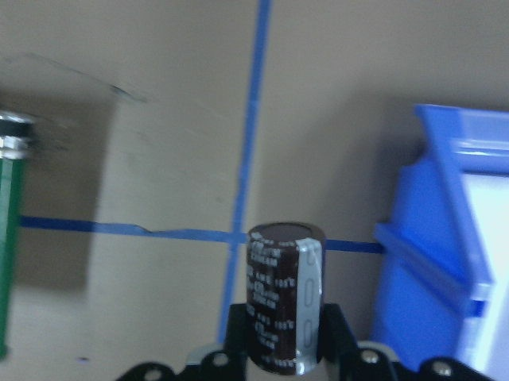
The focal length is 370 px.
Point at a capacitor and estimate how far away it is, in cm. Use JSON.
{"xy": [285, 250], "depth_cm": 13.1}
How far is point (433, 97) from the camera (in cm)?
31.0
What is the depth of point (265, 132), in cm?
30.5
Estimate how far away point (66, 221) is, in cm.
30.1
